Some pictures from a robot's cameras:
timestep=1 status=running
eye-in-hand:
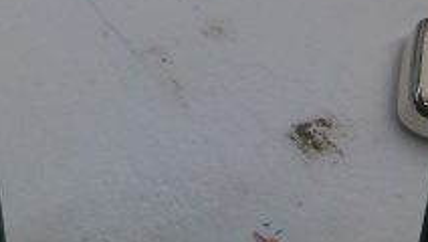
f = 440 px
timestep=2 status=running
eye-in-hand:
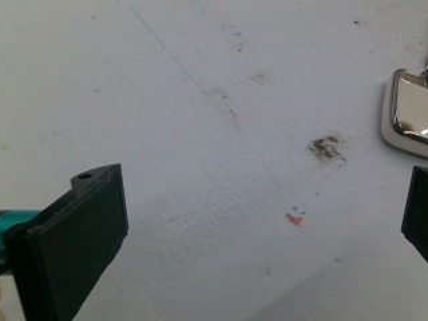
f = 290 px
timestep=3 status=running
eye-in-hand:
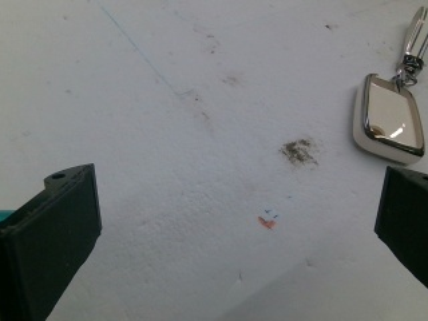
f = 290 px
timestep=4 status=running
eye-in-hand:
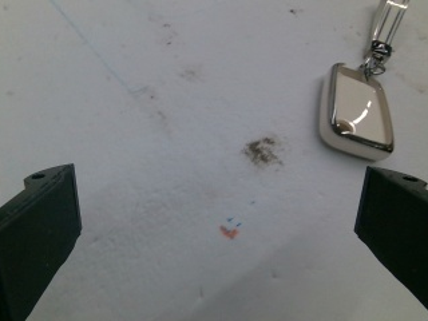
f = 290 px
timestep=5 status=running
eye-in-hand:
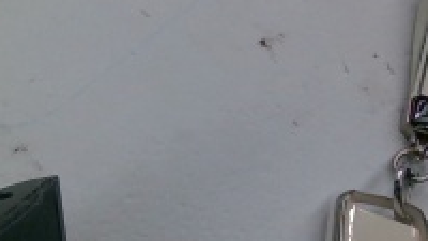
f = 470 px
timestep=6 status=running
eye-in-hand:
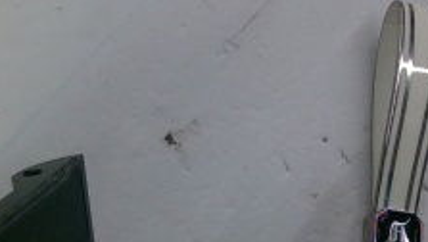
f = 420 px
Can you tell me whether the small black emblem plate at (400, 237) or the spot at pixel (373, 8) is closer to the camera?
The small black emblem plate at (400, 237).
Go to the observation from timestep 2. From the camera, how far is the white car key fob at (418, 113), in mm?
Approx. 176mm.
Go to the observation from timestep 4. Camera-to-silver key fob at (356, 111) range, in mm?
Approx. 184mm.
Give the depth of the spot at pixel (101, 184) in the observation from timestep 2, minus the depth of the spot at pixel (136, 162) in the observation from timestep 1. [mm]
-89mm.
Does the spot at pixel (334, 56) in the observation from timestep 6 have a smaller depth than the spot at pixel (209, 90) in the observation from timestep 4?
Yes.
